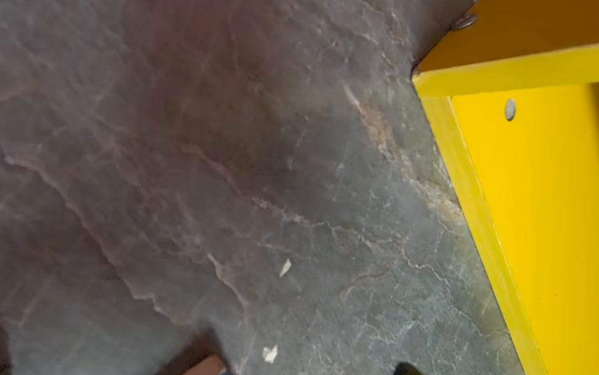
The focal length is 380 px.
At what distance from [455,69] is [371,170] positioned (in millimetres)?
46

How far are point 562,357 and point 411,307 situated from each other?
130mm

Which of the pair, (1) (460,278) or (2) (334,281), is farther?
(1) (460,278)

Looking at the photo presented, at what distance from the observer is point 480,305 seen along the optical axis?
0.229m

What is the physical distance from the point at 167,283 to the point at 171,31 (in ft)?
0.229

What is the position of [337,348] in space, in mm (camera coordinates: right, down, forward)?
(13, 59, 163)

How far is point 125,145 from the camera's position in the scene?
9.8 centimetres

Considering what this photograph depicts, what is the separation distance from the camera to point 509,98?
202 millimetres

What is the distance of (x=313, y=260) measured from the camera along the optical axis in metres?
0.149

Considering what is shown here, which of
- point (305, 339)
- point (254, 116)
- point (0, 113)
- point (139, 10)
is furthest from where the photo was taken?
point (305, 339)

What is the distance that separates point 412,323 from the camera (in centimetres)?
19.4

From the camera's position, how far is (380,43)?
0.161 metres

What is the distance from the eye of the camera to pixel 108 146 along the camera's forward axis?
0.095 meters

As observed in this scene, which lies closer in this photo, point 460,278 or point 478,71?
point 478,71

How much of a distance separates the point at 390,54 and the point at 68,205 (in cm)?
13.3

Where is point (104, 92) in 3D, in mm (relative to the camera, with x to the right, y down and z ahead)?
(-52, -24, 92)

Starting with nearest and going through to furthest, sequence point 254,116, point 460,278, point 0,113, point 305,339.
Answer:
point 0,113
point 254,116
point 305,339
point 460,278

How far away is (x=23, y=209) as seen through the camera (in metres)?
0.082

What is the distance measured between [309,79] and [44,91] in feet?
0.289

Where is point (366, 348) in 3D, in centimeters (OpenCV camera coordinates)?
(2.5, 6.2, 17.4)

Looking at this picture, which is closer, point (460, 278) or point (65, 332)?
point (65, 332)

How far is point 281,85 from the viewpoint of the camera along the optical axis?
0.432ft

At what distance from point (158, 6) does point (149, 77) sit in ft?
0.062
